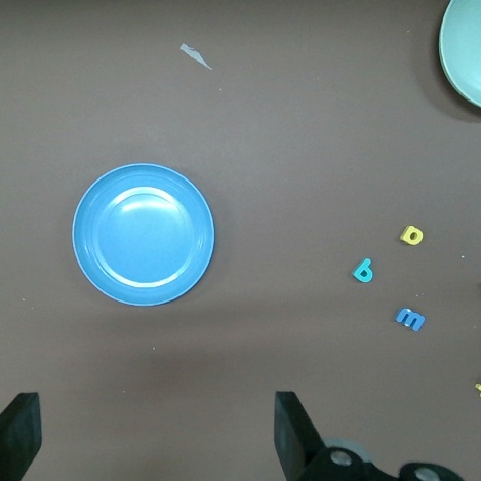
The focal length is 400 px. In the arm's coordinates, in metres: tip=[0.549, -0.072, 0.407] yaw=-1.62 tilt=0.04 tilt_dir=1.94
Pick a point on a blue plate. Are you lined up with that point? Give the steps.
Blue plate: pixel (145, 248)
Spot straight below the gripper: (187, 264)
Gap right in the image ≈ -0.060 m
Gap up in the image ≈ 0.023 m
Image right, in the arm's axes = (cos(yaw), sin(yaw)) = (cos(-1.62), sin(-1.62)) = (-0.049, -0.999)
Image up, in the arm's axes = (-sin(yaw), cos(yaw)) = (0.999, -0.049)
Move = gap right × image right + gap up × image up = -0.060 × (-0.049, -0.999) + 0.023 × (0.999, -0.049) = (0.026, 0.059) m
Goal = tip + move = (0.549, -0.072) + (0.026, 0.059) = (0.575, -0.013) m
Distance to move = √(0.026² + 0.059²) = 0.064 m
Lined up (within 0.02 m)? 0.064 ≥ 0.02, so no
